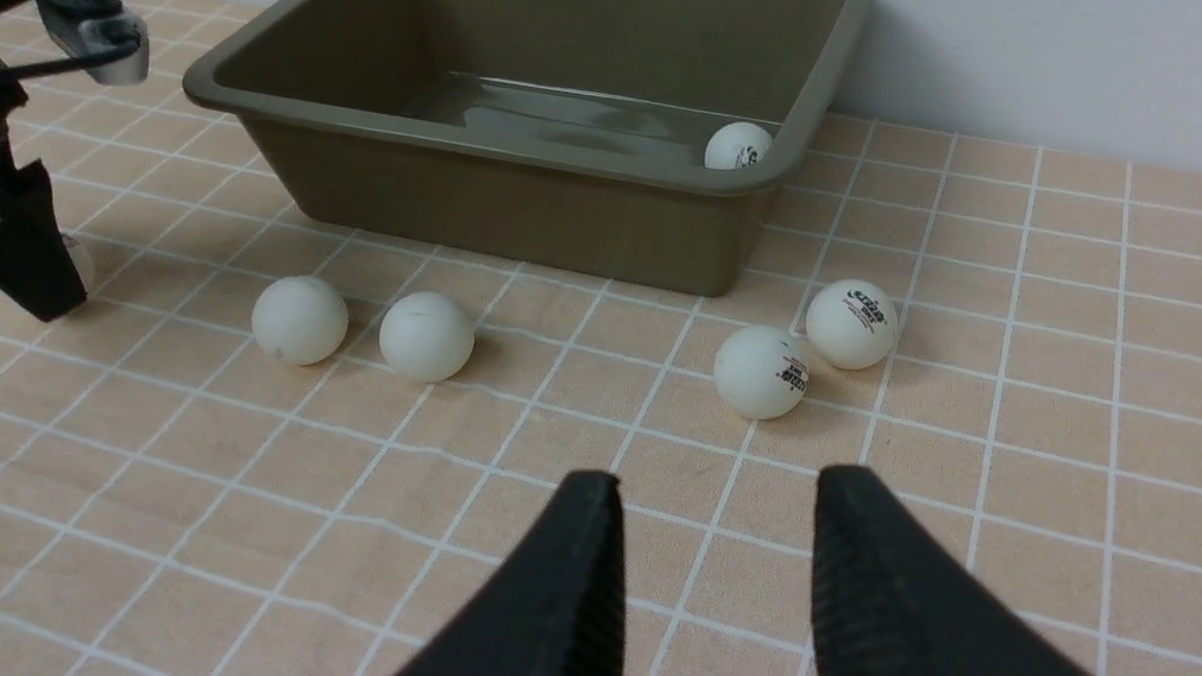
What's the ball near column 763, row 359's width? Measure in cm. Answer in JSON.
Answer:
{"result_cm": 3.9}
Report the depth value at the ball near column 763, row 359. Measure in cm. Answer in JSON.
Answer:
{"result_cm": 44.4}
